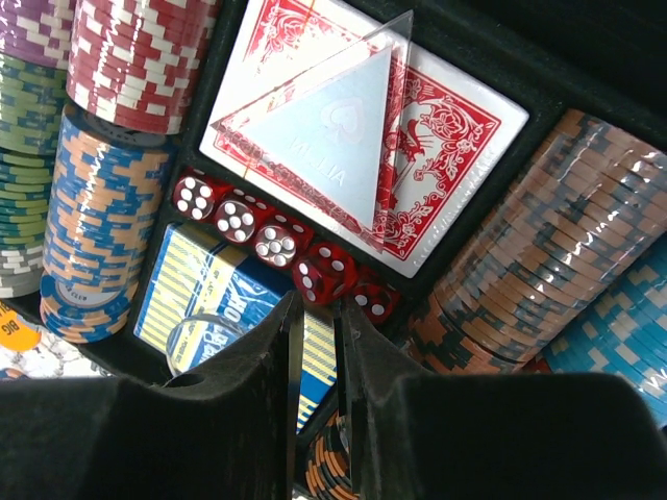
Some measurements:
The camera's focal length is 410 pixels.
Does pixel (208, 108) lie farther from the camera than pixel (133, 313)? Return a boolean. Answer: False
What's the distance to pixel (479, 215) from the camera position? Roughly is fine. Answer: 13 centimetres
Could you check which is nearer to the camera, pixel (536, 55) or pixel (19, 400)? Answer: Pixel (19, 400)
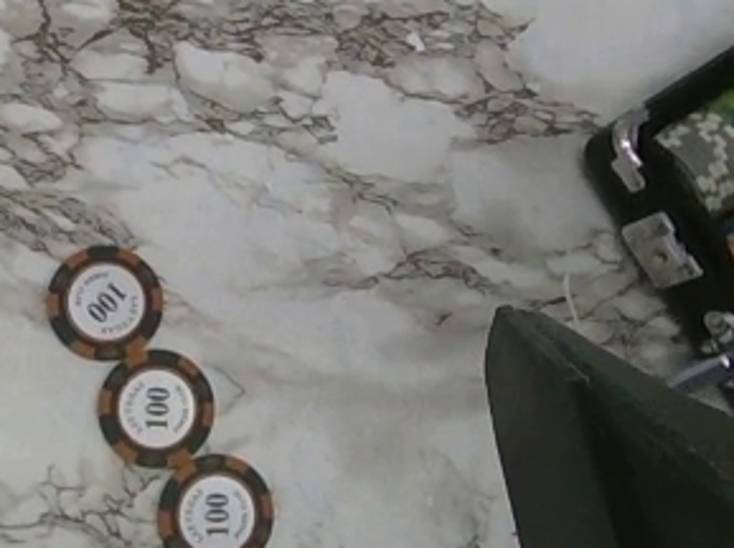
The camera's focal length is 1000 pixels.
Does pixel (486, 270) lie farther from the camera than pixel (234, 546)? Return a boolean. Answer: True
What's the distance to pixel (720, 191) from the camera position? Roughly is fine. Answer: 39 centimetres
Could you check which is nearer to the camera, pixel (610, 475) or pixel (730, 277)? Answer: Pixel (610, 475)
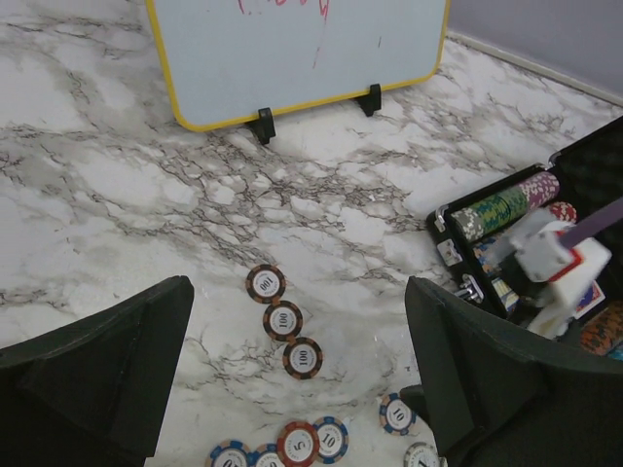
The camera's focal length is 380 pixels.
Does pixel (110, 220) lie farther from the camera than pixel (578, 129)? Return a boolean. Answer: False
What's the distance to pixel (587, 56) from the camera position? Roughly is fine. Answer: 63 centimetres
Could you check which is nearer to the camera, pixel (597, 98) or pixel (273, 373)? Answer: Pixel (273, 373)
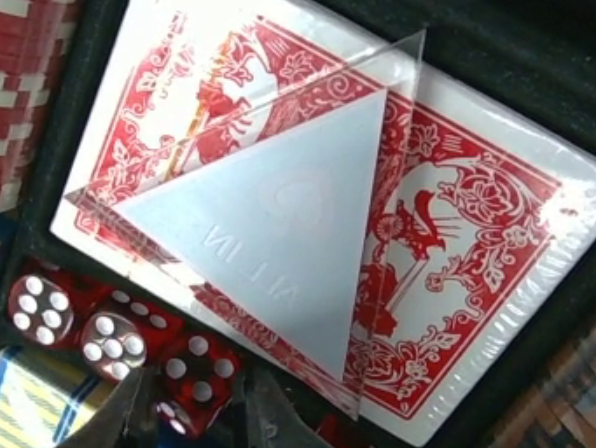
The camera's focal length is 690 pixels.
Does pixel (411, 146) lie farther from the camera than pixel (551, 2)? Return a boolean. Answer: True
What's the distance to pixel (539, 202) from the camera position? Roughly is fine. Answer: 12 centimetres
